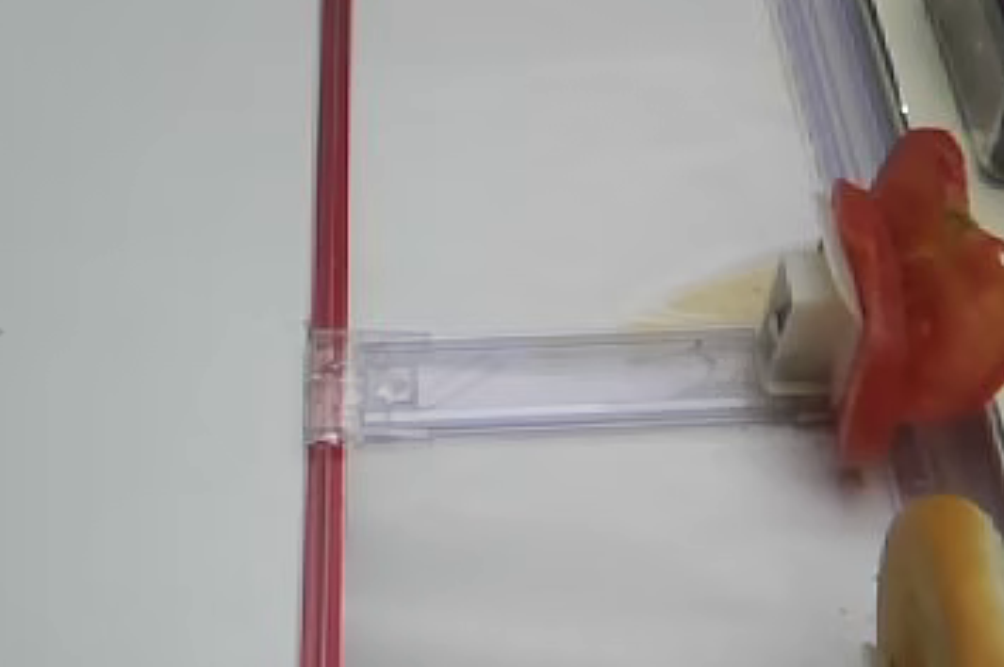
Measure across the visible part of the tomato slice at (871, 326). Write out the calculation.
Physical span ≈ 7.5 cm
Opposite edges: (868, 192), (875, 461)
Span in pixels = √((875 - 868)² + (461 - 192)²) = 269 px
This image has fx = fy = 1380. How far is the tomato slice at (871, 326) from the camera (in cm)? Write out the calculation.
Depth = focal length × physical span / span in pixels = 1380 × 7.5 / 269 = 38.5 cm
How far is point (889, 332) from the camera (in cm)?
35.2
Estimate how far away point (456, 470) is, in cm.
39.3
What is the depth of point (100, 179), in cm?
45.4
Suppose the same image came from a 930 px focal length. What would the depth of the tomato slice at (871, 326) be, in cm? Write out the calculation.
Depth = focal length × physical span / span in pixels = 930 × 7.5 / 269 = 25.9 cm
